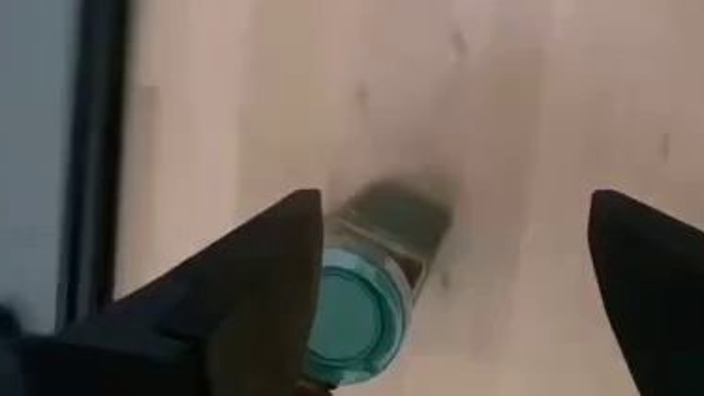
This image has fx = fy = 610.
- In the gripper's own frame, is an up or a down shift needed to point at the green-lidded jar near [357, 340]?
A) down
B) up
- A
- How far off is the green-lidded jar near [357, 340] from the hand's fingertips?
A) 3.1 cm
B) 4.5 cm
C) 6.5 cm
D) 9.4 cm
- D
